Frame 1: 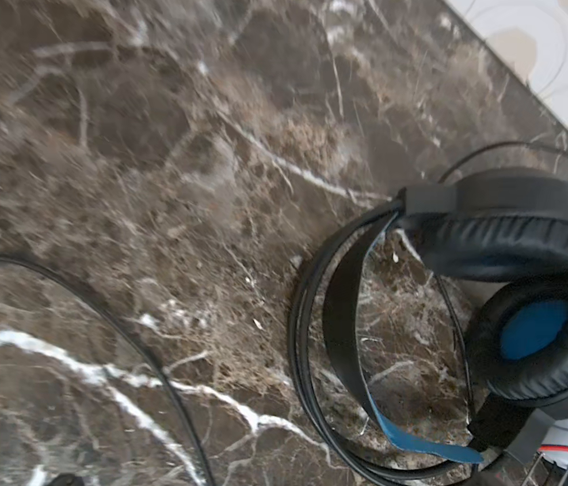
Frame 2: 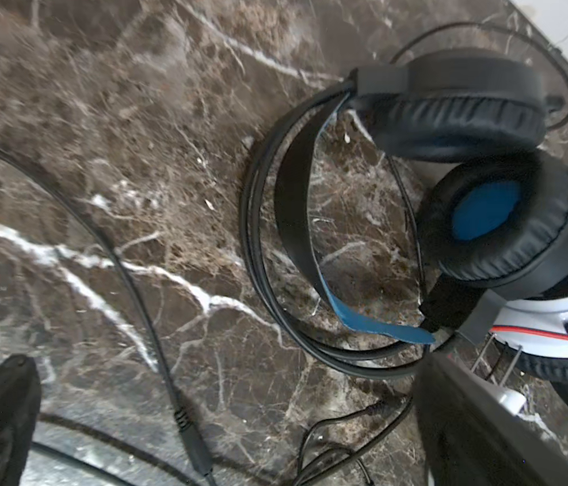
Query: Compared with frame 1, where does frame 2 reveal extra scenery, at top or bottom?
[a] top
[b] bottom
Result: b
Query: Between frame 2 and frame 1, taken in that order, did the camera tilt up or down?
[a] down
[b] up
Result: b
